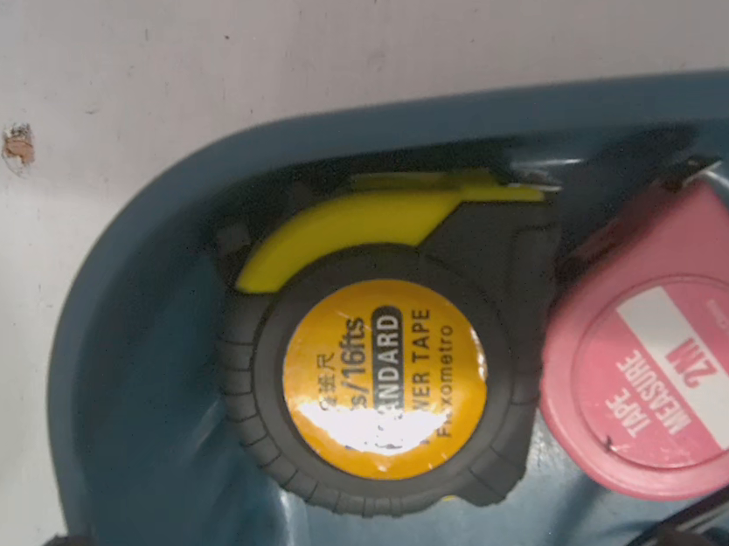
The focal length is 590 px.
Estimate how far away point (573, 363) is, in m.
0.130
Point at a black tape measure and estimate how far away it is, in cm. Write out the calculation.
Position in the image: (381, 383)
Opposite edges: (222, 324), (540, 355)
Size in the image = √((540 - 222)² + (355 - 324)²) = 320 px
Physical size ≈ 6.4 cm
Distance from the camera = focal length × physical size / size in the image = 590 × 6.4 / 320 = 11.8 cm
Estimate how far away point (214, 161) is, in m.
0.085
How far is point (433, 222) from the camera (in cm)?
11.4
